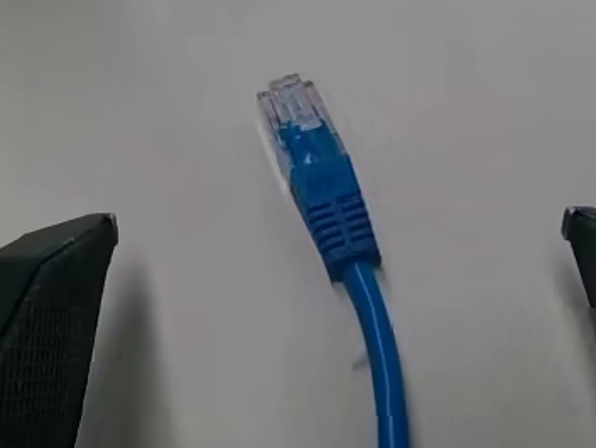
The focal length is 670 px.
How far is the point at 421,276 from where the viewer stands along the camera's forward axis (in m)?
0.121

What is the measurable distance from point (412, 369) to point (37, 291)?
2.50 inches

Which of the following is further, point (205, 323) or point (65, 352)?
point (205, 323)

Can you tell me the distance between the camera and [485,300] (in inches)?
4.62

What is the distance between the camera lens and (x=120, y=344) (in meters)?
0.114

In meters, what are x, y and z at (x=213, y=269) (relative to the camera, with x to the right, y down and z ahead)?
(-0.015, 0.008, 0.121)

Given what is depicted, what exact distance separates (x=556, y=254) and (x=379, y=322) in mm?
37

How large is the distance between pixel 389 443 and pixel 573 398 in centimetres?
3.0

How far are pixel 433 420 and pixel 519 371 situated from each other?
1.6 cm

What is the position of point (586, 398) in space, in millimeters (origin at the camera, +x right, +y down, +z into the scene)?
(45, 27, 108)

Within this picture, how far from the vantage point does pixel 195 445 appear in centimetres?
10.5

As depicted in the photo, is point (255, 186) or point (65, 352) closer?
point (65, 352)

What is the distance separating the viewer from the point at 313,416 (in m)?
0.107

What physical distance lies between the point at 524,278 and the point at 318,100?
0.052 meters

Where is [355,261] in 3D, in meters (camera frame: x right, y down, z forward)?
(0.010, 0.006, 0.117)

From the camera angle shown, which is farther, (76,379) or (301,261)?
(301,261)

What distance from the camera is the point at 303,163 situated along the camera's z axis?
0.407ft

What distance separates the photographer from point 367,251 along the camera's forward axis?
11.7 centimetres

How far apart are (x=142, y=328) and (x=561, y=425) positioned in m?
0.069

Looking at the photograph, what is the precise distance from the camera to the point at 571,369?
4.34 inches

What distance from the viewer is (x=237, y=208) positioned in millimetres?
128
